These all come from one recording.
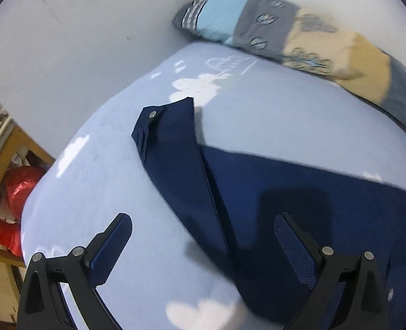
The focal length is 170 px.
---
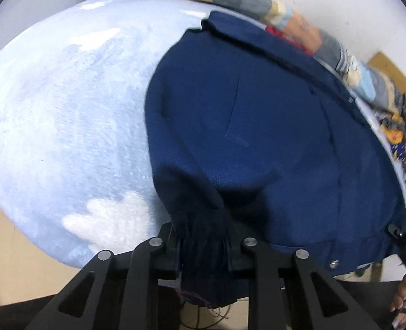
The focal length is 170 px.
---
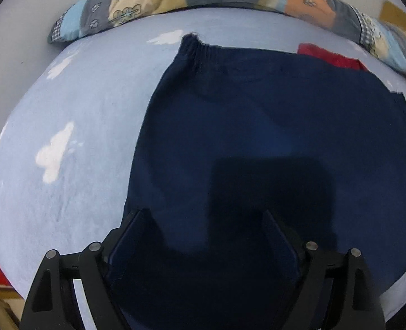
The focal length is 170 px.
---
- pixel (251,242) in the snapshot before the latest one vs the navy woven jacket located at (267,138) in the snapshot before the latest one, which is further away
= navy woven jacket located at (267,138) in the snapshot before the latest one
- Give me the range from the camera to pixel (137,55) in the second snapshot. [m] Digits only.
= 0.172
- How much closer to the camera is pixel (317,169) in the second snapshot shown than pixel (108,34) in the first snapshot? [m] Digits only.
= 0.118
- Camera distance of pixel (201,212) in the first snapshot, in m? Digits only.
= 0.173
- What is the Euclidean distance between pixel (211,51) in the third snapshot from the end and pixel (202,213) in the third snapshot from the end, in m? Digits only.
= 0.441
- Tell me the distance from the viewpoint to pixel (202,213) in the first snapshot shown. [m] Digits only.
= 0.172
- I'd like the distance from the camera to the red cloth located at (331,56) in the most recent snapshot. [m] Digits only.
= 0.189
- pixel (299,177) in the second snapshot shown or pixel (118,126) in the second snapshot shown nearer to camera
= pixel (118,126) in the second snapshot shown
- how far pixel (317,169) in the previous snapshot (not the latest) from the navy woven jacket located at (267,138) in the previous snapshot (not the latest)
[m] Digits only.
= 0.071
